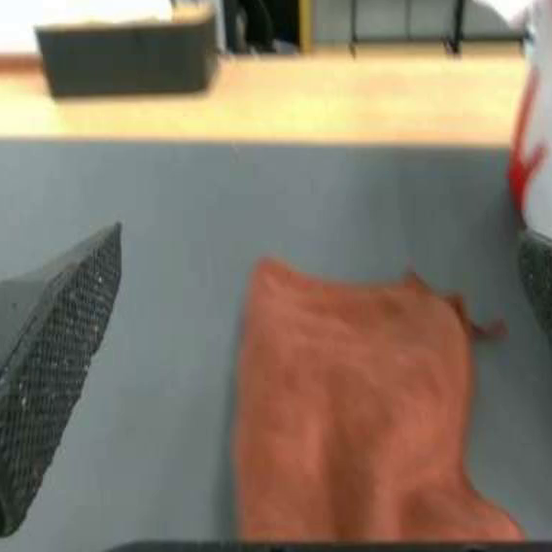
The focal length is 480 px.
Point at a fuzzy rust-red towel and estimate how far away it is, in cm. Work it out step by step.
Location: (355, 386)
Opposite edges: (237, 400), (470, 400)
Span in pixels = 470 - 237 = 233 px
Physical span ≈ 11.5 cm
Depth = focal length · physical span / span in pixels = 480 · 11.5 / 233 = 23.7 cm
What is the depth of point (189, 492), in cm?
24.0
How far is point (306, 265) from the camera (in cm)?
36.7
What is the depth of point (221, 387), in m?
0.287
